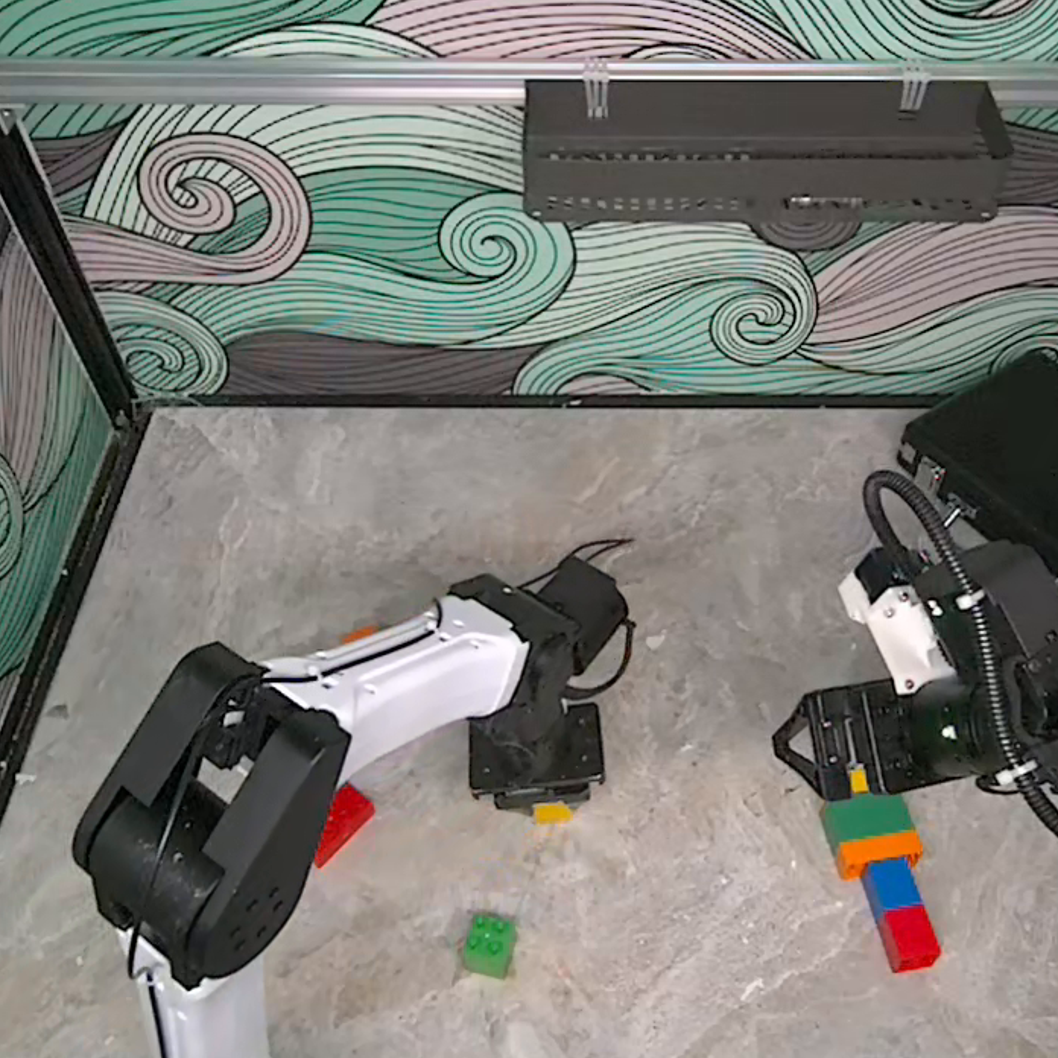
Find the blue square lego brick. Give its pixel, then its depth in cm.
(890, 882), 87.3 cm
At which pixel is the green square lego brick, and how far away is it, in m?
(490, 938), 0.824 m
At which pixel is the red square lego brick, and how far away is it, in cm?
(911, 946), 83.3 cm
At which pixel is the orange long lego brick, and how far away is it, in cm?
(852, 858), 88.2 cm
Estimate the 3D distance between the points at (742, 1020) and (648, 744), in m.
0.236
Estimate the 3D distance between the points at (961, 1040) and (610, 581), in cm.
42.9
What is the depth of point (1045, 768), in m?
0.539
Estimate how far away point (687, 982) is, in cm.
84.3
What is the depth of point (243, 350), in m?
1.224
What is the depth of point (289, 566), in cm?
110.1
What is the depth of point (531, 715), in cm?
75.9
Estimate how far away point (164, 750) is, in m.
0.511
